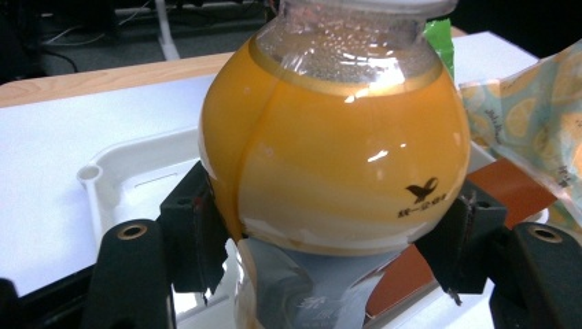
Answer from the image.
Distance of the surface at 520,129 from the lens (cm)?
25.6 cm

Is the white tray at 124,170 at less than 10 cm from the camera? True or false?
False

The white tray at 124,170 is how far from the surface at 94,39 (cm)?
174.4 cm

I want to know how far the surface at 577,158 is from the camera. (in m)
0.226 m

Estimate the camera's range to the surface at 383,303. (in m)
0.156 m

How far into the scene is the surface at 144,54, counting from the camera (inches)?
60.9 in

